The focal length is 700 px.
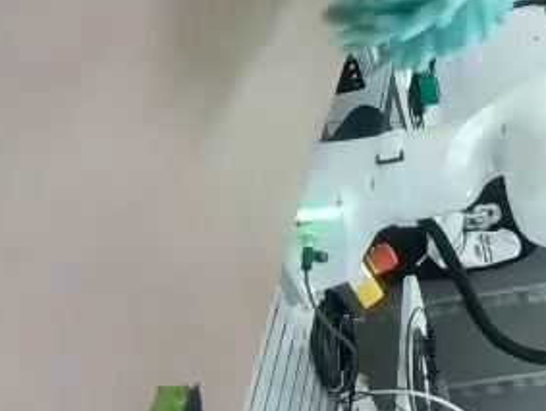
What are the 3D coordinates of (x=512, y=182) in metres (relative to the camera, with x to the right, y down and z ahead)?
(0.271, -0.027, 0.763)

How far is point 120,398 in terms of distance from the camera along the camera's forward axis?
0.845 ft

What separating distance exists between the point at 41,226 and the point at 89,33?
0.088 metres

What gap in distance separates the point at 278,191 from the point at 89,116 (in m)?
0.215

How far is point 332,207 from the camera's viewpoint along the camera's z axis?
31.96 inches

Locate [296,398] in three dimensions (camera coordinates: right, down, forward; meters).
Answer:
(0.024, 0.231, 0.821)

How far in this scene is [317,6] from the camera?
2.130 ft

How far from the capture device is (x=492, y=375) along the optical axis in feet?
12.948

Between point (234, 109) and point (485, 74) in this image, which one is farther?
point (485, 74)

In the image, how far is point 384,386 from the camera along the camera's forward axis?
107.9cm

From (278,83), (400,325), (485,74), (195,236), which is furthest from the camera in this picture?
(485,74)

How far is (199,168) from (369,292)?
699 mm

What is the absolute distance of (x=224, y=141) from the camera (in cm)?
39.4

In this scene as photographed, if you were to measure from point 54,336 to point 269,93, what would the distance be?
0.935 ft

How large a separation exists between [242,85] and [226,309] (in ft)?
0.478

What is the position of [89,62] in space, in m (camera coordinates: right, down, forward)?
(-0.075, -0.057, 0.274)

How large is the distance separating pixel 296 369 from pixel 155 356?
22.21 inches

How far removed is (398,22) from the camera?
1.241 ft

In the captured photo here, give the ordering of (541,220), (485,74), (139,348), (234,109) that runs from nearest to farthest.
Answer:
(139,348)
(234,109)
(541,220)
(485,74)

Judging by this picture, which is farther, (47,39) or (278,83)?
(278,83)

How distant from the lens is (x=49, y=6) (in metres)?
0.249

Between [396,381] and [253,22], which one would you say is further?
[396,381]

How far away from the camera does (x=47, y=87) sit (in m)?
0.244
